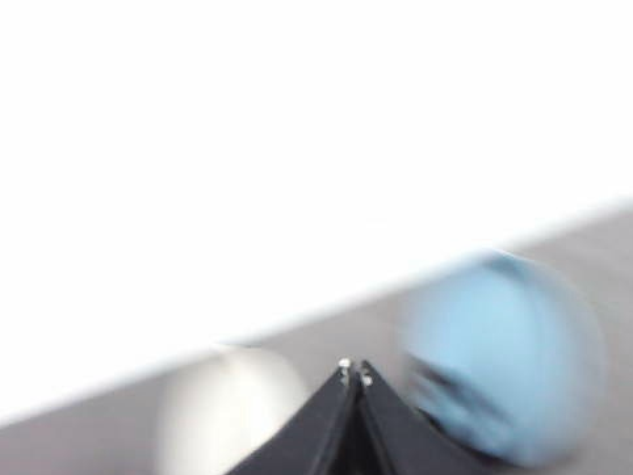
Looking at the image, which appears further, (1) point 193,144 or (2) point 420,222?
(2) point 420,222

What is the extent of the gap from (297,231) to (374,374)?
0.73 metres

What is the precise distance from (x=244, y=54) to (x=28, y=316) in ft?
1.35

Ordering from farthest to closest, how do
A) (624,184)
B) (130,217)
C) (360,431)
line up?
(624,184) → (130,217) → (360,431)

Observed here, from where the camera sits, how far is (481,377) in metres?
0.62

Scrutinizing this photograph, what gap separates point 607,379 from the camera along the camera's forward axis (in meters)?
0.67

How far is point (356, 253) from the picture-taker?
900 millimetres

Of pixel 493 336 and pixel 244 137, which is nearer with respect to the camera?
pixel 493 336

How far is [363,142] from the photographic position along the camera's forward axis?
2.797 ft

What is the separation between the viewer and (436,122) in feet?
2.93

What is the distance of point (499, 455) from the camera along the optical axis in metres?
0.56

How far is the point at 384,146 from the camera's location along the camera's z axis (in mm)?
866

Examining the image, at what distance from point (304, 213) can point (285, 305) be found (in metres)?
0.14

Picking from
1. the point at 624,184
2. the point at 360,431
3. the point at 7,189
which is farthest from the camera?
the point at 624,184

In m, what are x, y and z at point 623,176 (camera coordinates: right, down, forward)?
(0.572, -0.114, 1.089)

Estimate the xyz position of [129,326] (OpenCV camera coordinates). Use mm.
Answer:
(-241, 115, 788)

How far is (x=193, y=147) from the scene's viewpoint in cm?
76.2

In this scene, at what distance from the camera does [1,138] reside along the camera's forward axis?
679 millimetres

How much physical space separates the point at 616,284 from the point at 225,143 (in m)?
0.60

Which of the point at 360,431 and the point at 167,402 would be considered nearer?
the point at 360,431

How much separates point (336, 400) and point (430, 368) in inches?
26.43

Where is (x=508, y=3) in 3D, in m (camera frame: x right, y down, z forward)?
(0.287, -0.349, 0.890)
